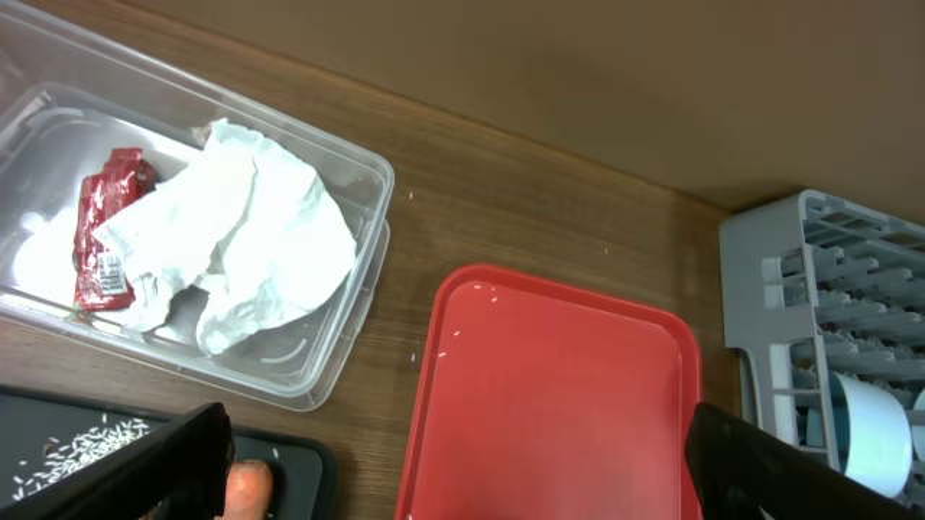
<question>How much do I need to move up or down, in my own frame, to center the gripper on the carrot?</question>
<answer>21.7 cm down</answer>
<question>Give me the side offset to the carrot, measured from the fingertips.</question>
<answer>15.0 cm left</answer>
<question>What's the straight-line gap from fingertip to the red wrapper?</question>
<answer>About 38.9 cm</answer>
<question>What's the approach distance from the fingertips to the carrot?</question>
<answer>About 15.2 cm</answer>
